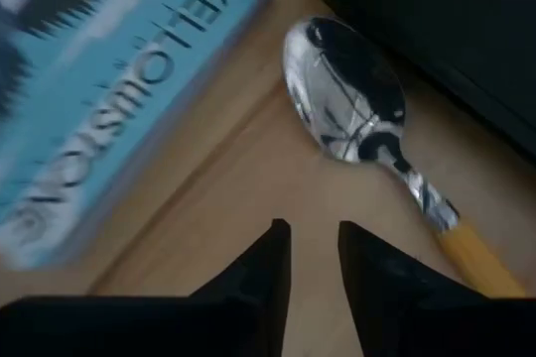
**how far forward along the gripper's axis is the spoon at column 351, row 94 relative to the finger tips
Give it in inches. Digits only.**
1.6

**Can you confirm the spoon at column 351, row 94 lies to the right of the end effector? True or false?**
true

